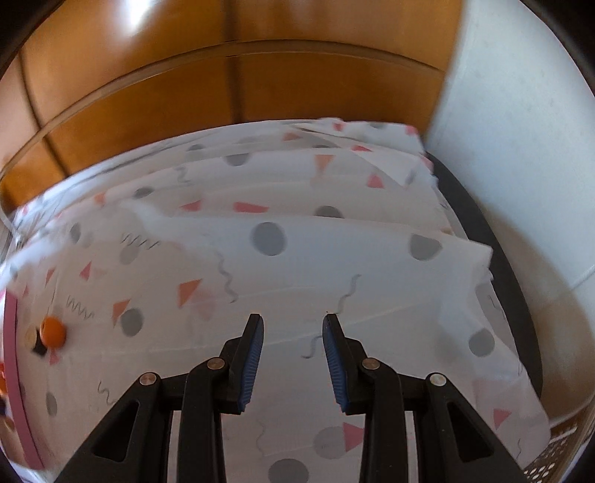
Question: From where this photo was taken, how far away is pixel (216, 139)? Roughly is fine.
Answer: 12 inches

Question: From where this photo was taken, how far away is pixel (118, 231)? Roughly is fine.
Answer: 9 inches

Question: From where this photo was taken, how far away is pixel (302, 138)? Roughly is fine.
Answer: 12 inches

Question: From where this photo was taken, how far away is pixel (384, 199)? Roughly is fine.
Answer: 10 inches

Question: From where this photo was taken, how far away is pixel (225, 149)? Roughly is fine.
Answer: 12 inches

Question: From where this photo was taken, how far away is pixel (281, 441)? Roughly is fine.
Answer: 5 inches

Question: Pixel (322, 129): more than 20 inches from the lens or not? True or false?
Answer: False

